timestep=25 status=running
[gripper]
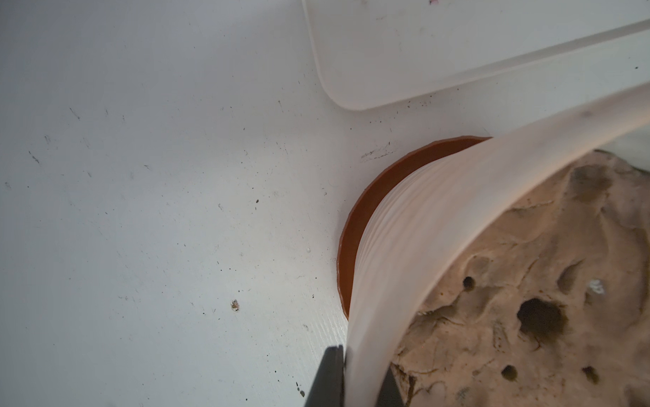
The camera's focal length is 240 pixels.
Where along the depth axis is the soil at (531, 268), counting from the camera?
Close to 0.094 m.

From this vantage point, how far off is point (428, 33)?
Somewhere near 0.187 m.

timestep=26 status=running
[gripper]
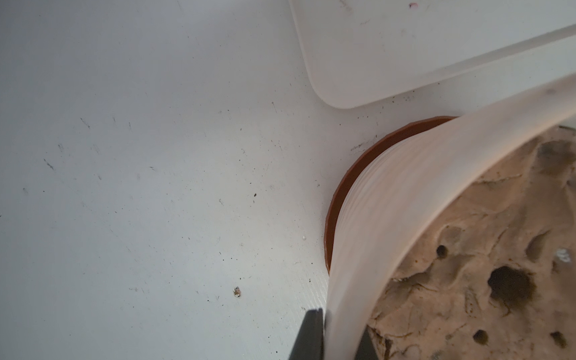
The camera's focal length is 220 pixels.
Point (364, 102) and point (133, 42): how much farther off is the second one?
Point (133, 42) is 0.043 m farther back.

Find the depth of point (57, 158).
It's roughly 0.262 m from the lens.

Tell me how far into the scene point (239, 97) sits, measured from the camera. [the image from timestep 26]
0.217 m, roughly.

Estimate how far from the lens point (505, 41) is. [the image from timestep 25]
I'd estimate 0.183 m.

